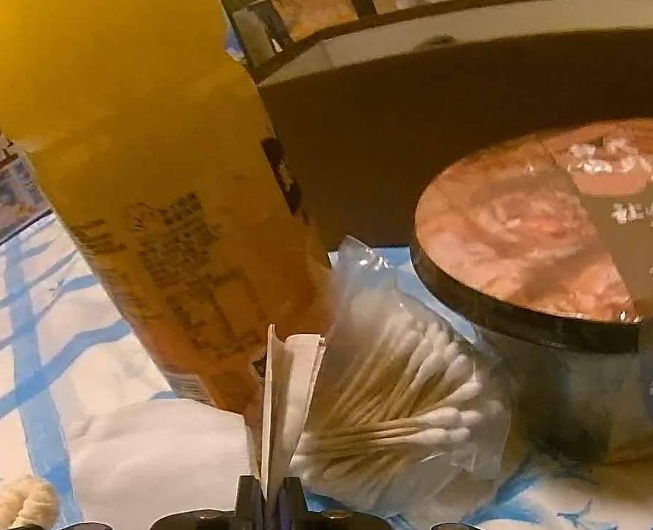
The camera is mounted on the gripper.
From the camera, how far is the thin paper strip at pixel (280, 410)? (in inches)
5.1 in

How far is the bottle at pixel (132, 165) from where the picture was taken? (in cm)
15.3 cm

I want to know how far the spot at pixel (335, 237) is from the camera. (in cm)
35.0 cm

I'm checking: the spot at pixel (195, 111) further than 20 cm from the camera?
nope

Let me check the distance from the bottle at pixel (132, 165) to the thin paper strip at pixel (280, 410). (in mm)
84 mm

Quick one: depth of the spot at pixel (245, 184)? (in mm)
171 mm

